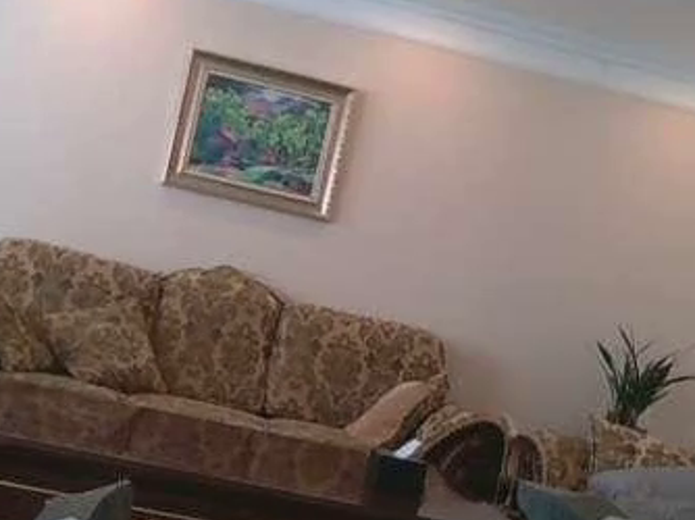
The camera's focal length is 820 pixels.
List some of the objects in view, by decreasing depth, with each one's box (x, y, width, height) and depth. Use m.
- framed painting: [164, 52, 190, 168]; 3.815 m
- floral throw pillow: [44, 300, 122, 93]; 3.237 m
- floral throw pillow: [591, 418, 102, 54]; 2.633 m

